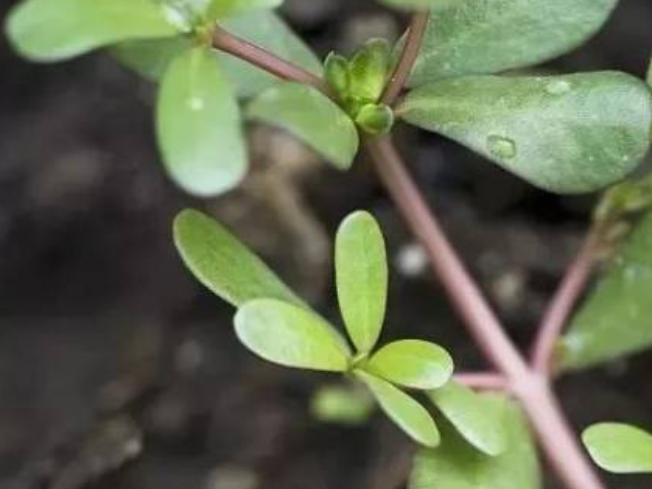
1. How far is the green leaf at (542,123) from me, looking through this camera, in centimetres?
about 18.9 cm
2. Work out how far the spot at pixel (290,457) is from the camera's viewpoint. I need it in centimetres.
about 25.5 cm
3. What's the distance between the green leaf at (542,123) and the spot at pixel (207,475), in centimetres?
about 8.2 cm
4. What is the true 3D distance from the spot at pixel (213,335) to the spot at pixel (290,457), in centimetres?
about 2.2 cm
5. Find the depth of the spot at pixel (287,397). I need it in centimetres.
about 25.9 cm
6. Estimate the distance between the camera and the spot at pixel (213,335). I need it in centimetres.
about 26.8 cm
